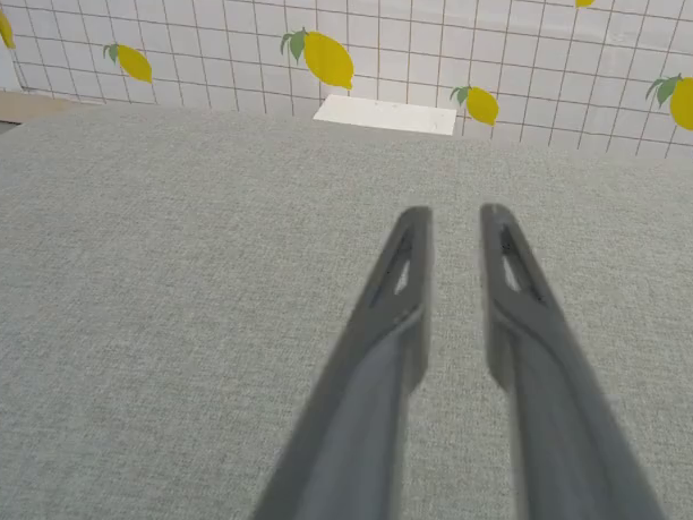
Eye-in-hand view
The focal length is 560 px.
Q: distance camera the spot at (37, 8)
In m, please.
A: around 0.926 m
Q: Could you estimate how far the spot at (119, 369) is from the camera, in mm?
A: around 233 mm
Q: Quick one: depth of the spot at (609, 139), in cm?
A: around 81.9 cm
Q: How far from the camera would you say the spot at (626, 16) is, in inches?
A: around 27.6 in
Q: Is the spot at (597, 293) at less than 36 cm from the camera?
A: yes
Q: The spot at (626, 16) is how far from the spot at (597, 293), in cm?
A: around 64.5 cm
